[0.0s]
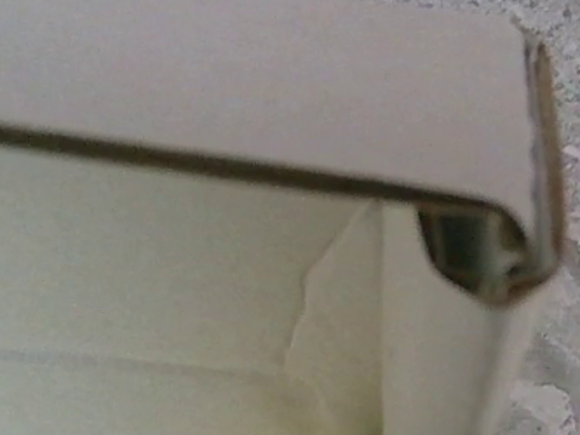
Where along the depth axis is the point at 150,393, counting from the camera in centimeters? 12.5
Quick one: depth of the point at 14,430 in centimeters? 12.9
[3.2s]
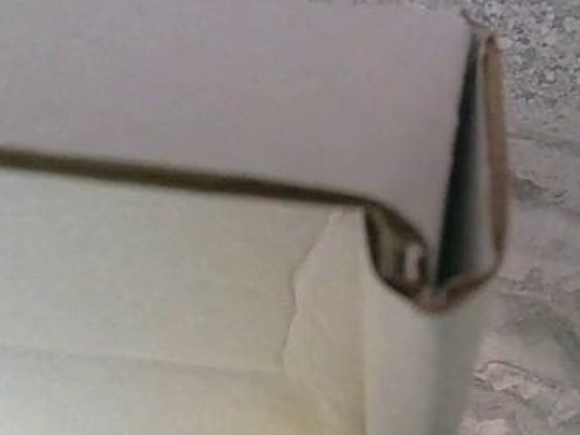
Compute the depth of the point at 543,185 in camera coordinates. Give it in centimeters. 12.1
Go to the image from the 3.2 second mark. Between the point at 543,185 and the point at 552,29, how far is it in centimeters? 2.9
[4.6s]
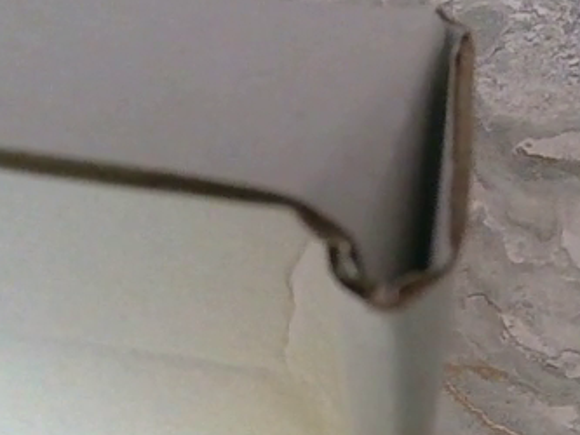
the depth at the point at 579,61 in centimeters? 12.3
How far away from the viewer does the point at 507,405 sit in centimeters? 13.7
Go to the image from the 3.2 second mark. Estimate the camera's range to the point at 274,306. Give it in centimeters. 11.9
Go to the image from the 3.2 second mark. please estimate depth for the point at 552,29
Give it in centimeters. 11.8
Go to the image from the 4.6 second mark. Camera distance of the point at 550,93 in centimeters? 12.7
